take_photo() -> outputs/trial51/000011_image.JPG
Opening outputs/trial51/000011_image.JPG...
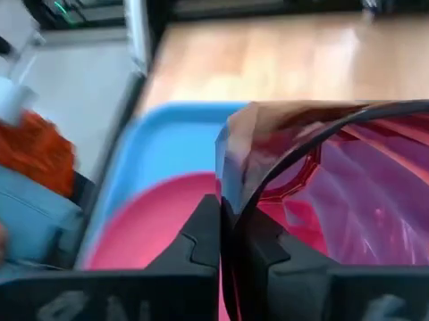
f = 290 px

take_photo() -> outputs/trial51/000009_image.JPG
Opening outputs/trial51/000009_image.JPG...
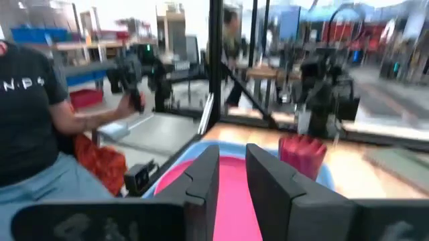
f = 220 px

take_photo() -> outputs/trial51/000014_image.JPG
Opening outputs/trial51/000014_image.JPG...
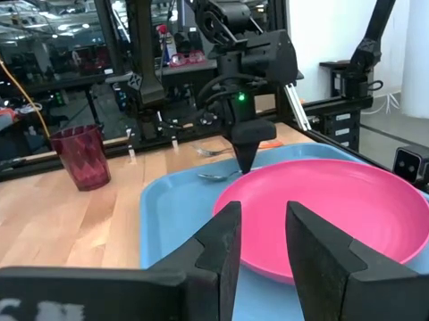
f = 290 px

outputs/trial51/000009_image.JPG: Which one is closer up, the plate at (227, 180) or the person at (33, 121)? The plate
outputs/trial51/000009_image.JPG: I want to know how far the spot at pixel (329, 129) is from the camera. Roughly 703 mm
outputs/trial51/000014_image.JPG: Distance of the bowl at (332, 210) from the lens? Roughly 381 mm
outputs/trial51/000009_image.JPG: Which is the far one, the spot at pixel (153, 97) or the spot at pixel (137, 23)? The spot at pixel (137, 23)
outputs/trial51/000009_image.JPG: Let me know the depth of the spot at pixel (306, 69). Roughly 570 mm
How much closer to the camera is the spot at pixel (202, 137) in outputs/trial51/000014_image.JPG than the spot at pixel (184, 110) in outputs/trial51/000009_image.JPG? 130 mm
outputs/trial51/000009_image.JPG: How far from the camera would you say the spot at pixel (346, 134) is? Roughly 716 mm
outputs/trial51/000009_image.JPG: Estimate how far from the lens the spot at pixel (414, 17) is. Roughly 3880 mm
